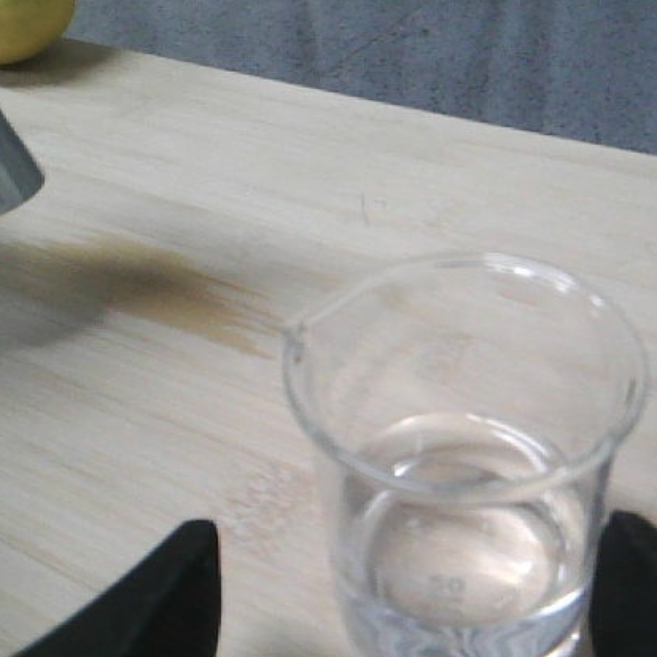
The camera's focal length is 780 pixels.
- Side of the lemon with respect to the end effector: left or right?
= left
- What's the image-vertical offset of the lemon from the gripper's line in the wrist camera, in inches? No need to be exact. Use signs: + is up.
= 3
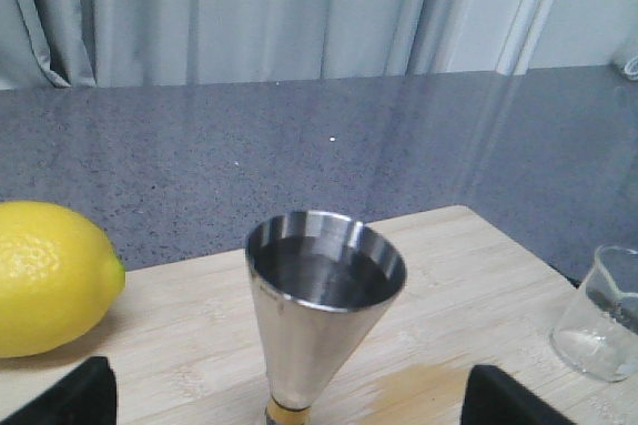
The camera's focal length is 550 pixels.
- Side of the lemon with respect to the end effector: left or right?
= left
